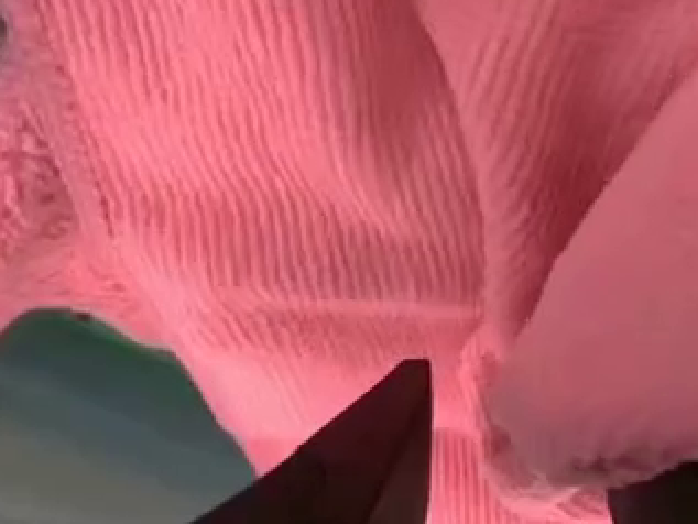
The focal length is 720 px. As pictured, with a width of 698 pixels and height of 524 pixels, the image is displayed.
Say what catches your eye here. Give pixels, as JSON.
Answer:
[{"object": "pink towel", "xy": [494, 417]}]

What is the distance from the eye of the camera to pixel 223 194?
105 mm

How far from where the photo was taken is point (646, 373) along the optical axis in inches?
2.94

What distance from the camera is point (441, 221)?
101 mm

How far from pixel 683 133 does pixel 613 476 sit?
4.0cm

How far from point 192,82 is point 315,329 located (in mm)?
42

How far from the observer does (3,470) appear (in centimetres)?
15.0

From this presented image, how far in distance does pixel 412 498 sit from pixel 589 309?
0.03 metres

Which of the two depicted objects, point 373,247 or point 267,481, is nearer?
point 267,481

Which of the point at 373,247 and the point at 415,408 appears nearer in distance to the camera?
the point at 415,408

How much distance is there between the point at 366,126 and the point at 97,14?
3.6cm

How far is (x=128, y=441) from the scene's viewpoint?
0.533 feet

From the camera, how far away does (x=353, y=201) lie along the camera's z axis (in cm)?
10.2

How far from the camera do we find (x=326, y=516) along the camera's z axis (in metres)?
0.06

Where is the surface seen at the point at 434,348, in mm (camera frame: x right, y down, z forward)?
(14, 14, 115)

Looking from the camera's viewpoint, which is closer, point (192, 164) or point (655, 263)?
point (655, 263)

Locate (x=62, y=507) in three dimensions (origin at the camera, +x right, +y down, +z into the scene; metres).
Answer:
(-0.058, 0.050, 0.152)

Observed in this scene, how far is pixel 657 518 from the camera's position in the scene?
0.08 meters
